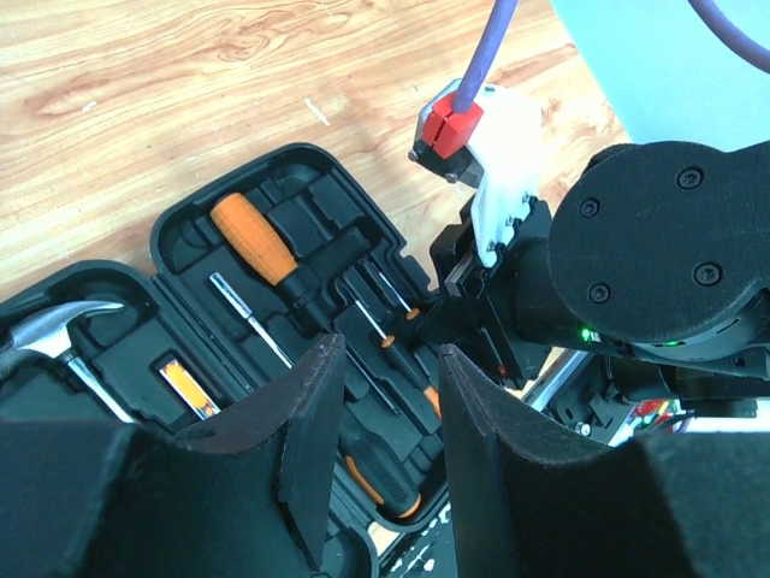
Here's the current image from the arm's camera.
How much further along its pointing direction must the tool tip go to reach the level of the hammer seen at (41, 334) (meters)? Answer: 0.05 meters.
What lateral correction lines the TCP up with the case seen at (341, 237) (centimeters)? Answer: Just about 4 centimeters left.
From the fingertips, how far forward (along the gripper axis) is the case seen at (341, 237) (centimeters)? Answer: Still 17 centimeters.
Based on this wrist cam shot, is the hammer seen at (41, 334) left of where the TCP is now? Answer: yes
